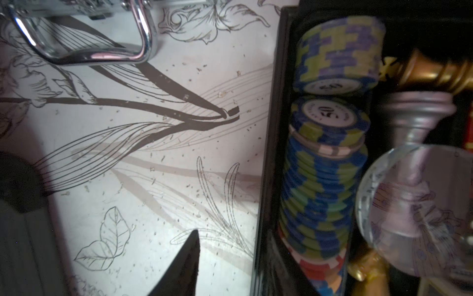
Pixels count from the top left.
how far left right up down to get on the handle
Answer in centimeters. A rough figure will do. Return JSON. Count left and up as positive.

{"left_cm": 12, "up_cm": 9}

how far do I still have to push forward to be even with the handle
Answer in centimeters. A rough figure will do. Return JSON.

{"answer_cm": 8}

